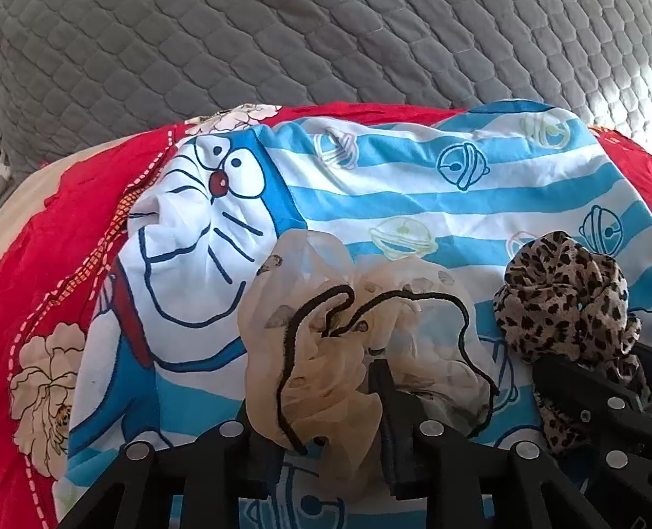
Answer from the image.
is the camera less than 20 centimetres away from the cream sheer scrunchie near <340, 346>
True or false?
true

Give me the range from the camera to the grey quilted bedspread near <340, 28>. (Unit: centimetres)
32.1 centimetres

Compare pixel <282, 443> with pixel <352, 131>: which one is closer to the camera?
pixel <282, 443>

How far is pixel <580, 346> from me, looking through this camera? (Unit: centimetres)
9.5 centimetres

So how far away from us is pixel <127, 375> in this picture? (Unit: centimetres)
10.1 centimetres

How far do you reckon the cream sheer scrunchie near <340, 346> is from pixel <557, 135>? (Unit: centimetres)
21.1 centimetres

